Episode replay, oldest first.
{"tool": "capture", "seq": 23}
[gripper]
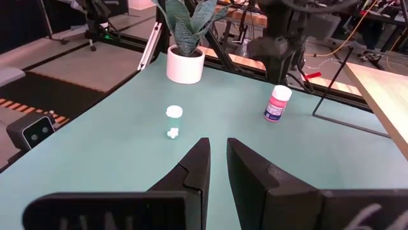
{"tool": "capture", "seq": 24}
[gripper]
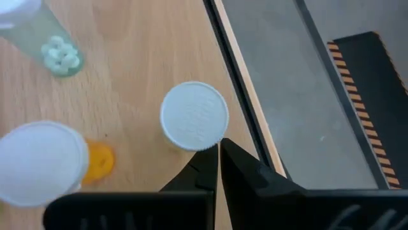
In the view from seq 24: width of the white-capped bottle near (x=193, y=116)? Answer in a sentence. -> The estimated width of the white-capped bottle near (x=193, y=116) is 2.6 centimetres.
